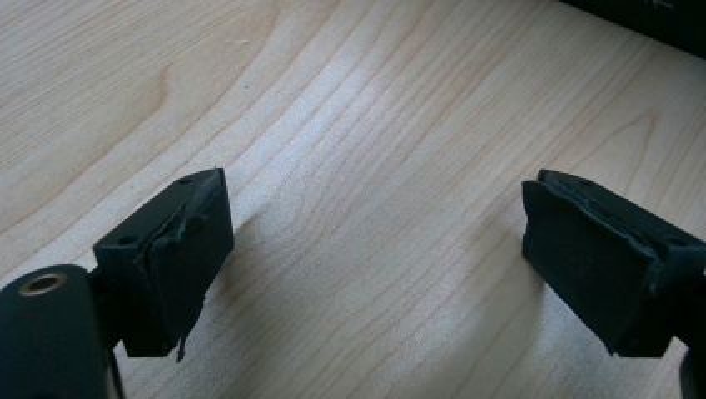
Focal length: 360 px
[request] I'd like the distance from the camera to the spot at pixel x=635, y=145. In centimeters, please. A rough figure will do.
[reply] 11 cm.
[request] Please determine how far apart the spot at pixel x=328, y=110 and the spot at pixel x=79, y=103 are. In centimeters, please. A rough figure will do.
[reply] 8 cm.
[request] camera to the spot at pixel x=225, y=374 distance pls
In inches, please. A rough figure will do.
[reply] 3 in.
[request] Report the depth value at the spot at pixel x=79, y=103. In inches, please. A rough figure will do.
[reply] 5 in.
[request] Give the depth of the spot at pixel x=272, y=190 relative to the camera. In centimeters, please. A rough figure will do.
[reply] 11 cm.
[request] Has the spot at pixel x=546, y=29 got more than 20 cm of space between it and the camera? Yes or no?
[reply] No.
